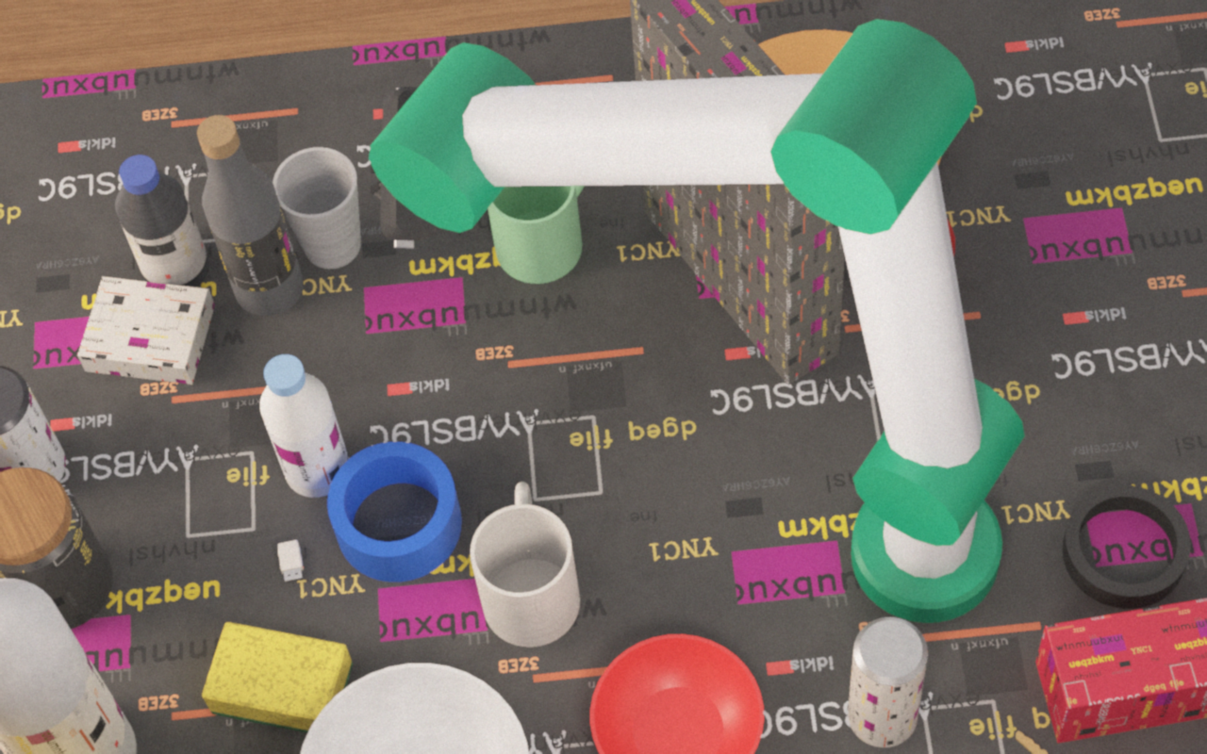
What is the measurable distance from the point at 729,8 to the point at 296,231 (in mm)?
460

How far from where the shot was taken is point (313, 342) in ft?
6.695

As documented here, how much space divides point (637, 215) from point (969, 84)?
0.660 meters

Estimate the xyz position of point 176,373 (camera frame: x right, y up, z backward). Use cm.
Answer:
(-35.7, 0.3, -201.3)

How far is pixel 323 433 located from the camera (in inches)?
74.49

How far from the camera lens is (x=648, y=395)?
1.998 metres

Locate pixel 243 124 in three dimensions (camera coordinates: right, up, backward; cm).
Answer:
(-32.2, 22.6, -215.6)

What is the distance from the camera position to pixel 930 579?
186.4cm

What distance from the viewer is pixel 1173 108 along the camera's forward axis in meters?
2.108

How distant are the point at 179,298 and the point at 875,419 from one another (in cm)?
59.4

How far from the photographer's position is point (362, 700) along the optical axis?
6.026ft

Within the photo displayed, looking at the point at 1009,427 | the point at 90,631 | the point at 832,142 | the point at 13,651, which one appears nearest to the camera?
the point at 832,142

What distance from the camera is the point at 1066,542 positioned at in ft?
6.186

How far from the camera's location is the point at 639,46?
1.865 metres

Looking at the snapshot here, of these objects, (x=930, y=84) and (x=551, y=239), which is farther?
(x=551, y=239)

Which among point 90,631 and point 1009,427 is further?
point 90,631

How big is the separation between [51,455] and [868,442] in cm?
66.4

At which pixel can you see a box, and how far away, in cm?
[146,330], 202.3 cm
